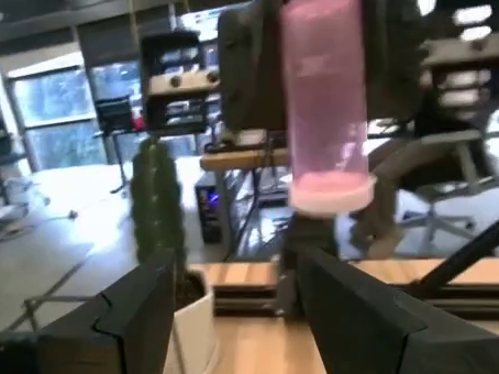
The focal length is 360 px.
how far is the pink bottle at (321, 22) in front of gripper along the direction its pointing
0.6 cm.
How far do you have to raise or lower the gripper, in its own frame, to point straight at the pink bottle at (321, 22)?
6.8 cm up.
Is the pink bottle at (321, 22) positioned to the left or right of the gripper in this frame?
Right.
